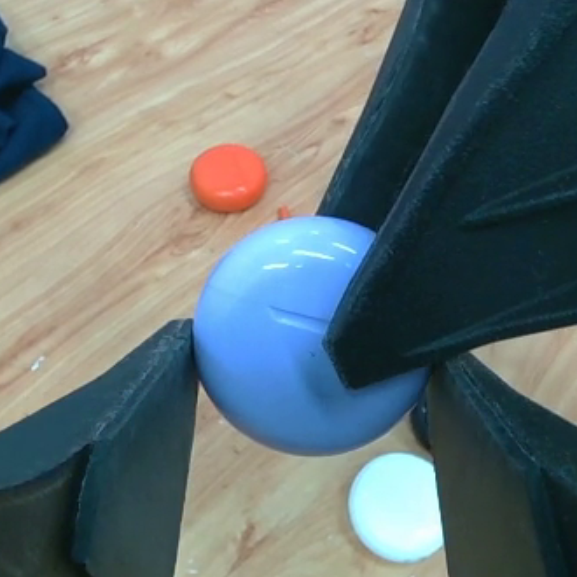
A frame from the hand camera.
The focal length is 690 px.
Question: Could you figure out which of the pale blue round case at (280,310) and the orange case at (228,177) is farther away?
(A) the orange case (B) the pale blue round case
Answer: A

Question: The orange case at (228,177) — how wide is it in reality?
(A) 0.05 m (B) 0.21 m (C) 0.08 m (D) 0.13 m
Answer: A

